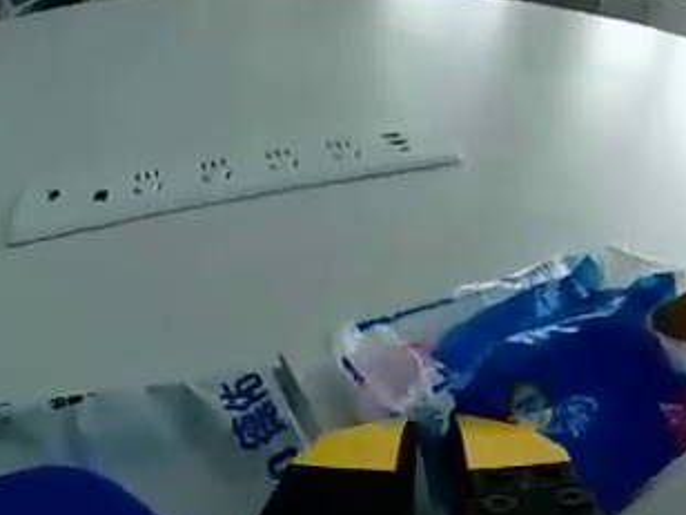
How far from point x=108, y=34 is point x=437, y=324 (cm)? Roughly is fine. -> around 53 cm
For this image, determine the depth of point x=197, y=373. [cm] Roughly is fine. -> around 17 cm
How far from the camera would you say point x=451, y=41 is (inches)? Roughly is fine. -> around 21 in
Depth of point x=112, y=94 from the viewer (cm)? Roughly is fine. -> around 35 cm
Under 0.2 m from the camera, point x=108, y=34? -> nope
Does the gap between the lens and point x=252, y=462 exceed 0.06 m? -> yep
